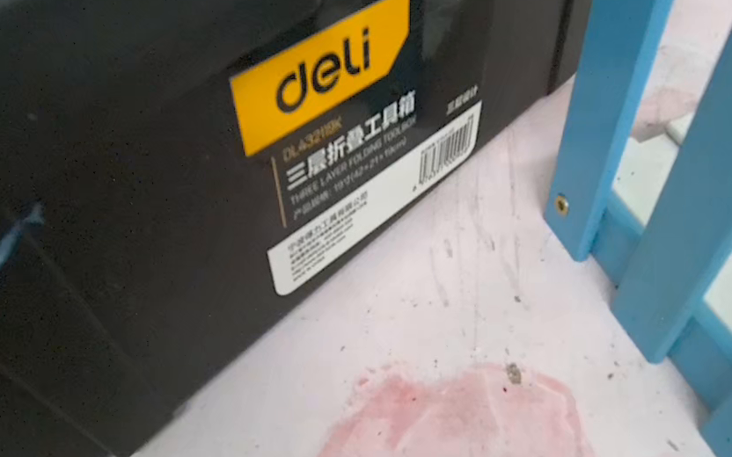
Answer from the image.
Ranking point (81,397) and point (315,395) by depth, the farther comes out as point (315,395).
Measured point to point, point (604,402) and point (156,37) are 130 mm apart.
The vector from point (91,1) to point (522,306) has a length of 128 mm.
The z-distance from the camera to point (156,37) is 96 mm.
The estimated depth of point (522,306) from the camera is 172 mm.
